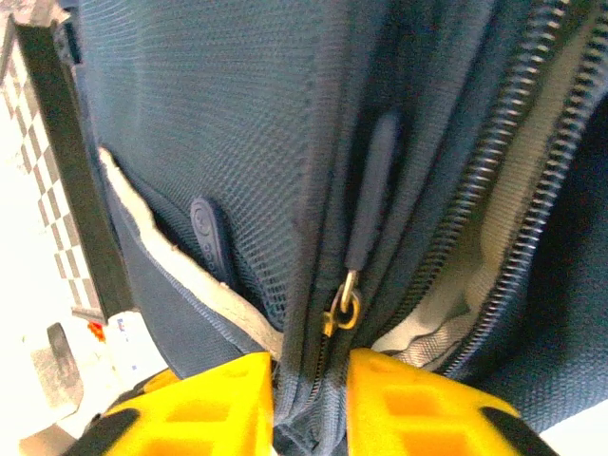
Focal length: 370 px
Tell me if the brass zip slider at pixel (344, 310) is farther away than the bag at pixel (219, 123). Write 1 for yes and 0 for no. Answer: 0
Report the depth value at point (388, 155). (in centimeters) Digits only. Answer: 7.4
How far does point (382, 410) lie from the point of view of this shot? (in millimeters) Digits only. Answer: 64
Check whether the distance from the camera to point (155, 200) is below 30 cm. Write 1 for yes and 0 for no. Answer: 1
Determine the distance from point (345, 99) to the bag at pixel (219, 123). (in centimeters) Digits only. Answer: 5.0
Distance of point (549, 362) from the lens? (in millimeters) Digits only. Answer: 84
